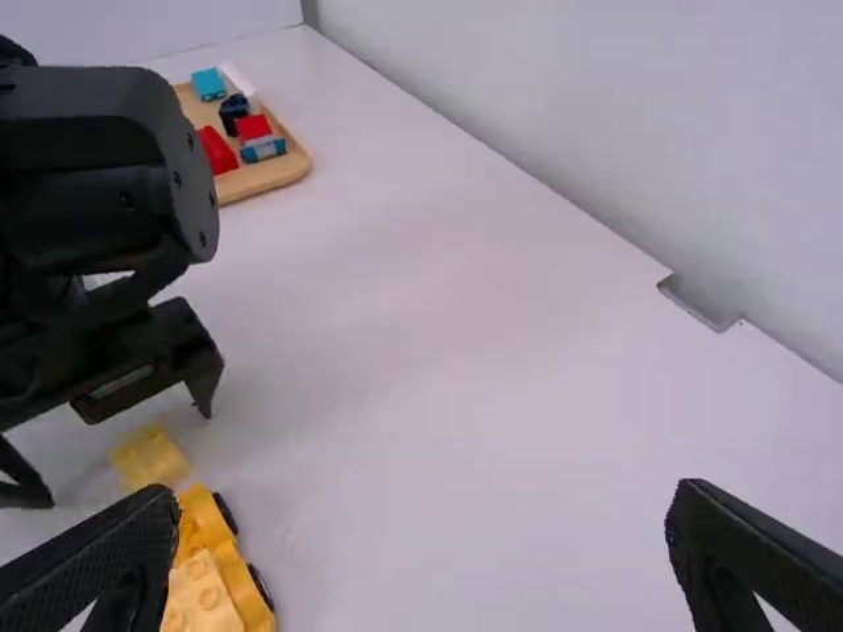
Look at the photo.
1. Gripper needs to face the wheeled car at (221, 569). What's the shift across and up/down?
Left by 10.1 centimetres, down by 14.9 centimetres.
2. Determine if the end effector, advanced 30 centimetres along its pointing direction, would still be short of the yellow block at (152, 456).
No.
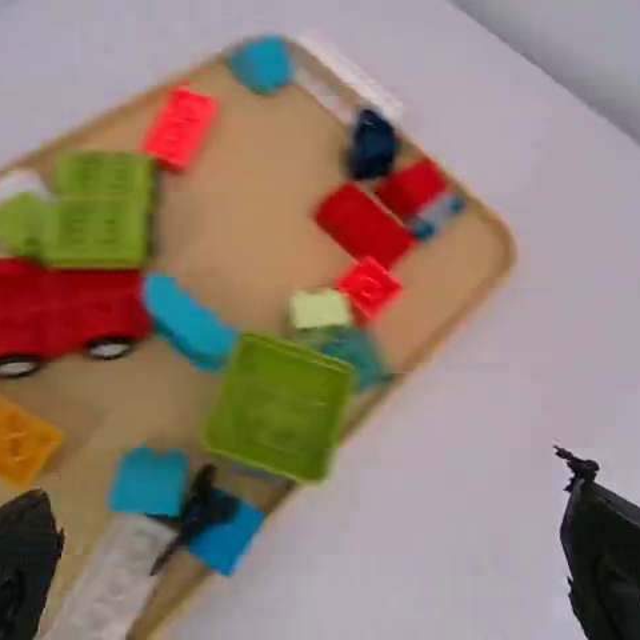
3. Gripper needs to face the green brick at (99, 210). What's the shift across and up/down?
Left by 11.8 centimetres, up by 0.2 centimetres.
4. Determine if the end effector, advanced 8 centimetres along its pointing direction, would still be short of the green open box at (279, 407).
Yes.
